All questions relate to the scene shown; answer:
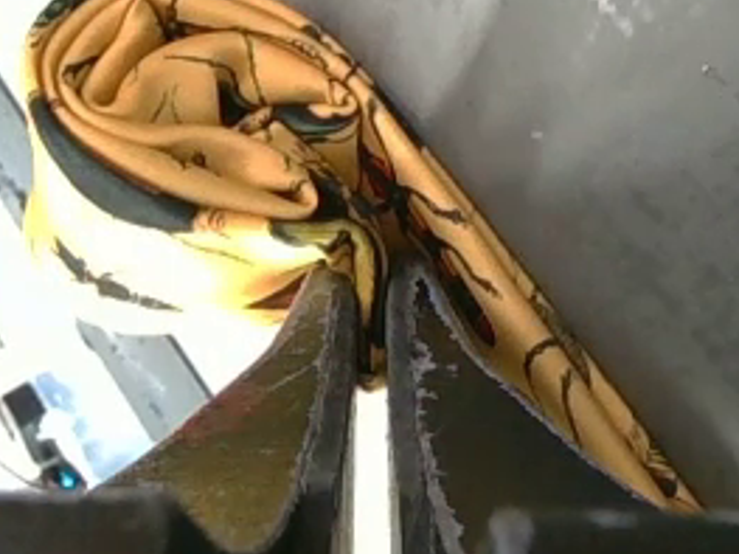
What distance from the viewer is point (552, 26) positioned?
101mm

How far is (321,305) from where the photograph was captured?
12.5 centimetres

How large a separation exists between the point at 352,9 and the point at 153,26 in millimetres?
27

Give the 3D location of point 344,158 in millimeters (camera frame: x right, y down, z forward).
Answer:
(-3, -15, 134)

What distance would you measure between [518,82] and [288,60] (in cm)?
3.5

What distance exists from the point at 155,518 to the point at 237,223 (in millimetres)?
94

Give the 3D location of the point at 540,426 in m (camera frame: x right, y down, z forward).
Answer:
(0.014, 0.012, 0.094)

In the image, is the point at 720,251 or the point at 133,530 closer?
the point at 133,530

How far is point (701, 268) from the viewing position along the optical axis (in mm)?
103

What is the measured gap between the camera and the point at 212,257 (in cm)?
13.3

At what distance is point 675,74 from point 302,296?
2.17 inches

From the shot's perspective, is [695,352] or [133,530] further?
[695,352]

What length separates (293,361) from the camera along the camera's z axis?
107 millimetres

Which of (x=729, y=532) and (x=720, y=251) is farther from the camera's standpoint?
(x=720, y=251)

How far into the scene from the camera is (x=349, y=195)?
13.3 cm

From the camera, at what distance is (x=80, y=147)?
13.2 cm

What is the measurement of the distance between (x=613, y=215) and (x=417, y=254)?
0.108 feet

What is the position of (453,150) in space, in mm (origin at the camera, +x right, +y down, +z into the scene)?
(10, -15, 130)

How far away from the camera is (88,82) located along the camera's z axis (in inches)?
5.37

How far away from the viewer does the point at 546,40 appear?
10.3cm

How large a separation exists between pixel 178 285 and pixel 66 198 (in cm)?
1.8
